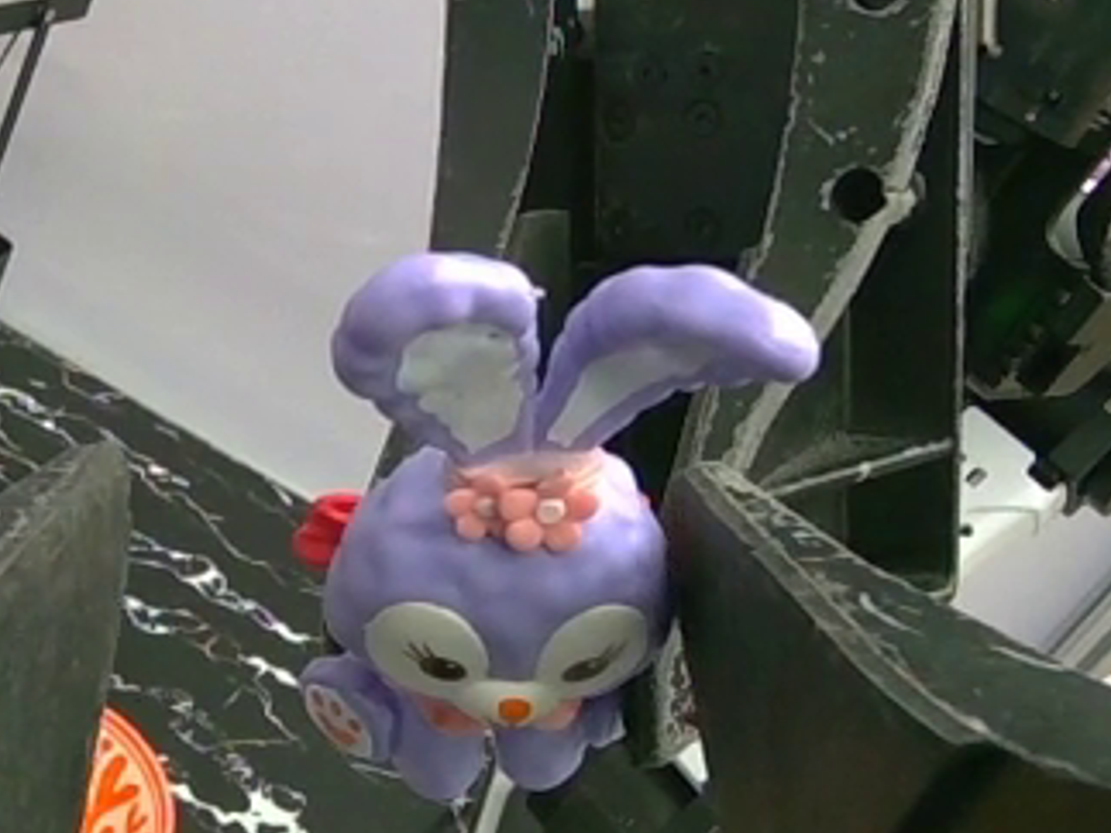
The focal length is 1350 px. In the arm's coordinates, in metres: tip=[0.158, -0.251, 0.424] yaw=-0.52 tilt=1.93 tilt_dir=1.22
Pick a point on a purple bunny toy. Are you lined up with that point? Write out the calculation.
Purple bunny toy: at (497, 580)
Going straight down, the gripper lands at: (309, 662)
Error right in the picture ≈ 0.007 m
Error up in the picture ≈ -0.022 m, ignoring height (the point only appears above the landing spot because of the viewpoint)
Picture right, in the arm's axes = (cos(yaw), sin(yaw)) = (cos(-0.52), sin(-0.52)) = (0.868, -0.497)
Picture up, in the arm's axes = (-sin(yaw), cos(yaw)) = (0.497, 0.868)
Move = error right × picture right + error up × picture up = 0.007 × (0.868, -0.497) + (-0.022) × (0.497, 0.868) = (-0.005, -0.023) m
Target = tip + move = (0.158, -0.251) + (-0.005, -0.023) = (0.153, -0.274) m
Distance to move = √((-0.005)² + (-0.023)²) = 0.024 m
Lined up (within 0.02 m)? 0.024 ≥ 0.02, so no
